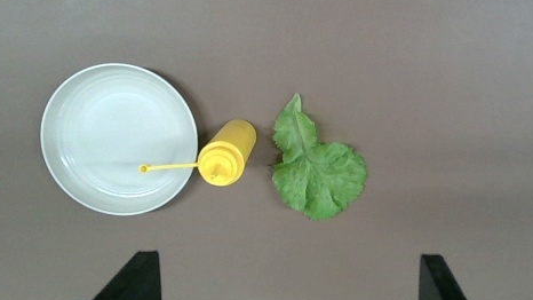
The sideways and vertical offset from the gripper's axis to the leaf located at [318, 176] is 0.9 cm to the right and 8.6 cm down.
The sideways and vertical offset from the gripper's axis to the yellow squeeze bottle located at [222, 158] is 8.7 cm to the left and 2.7 cm down.
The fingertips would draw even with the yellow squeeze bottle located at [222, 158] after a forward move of 27.9 cm.
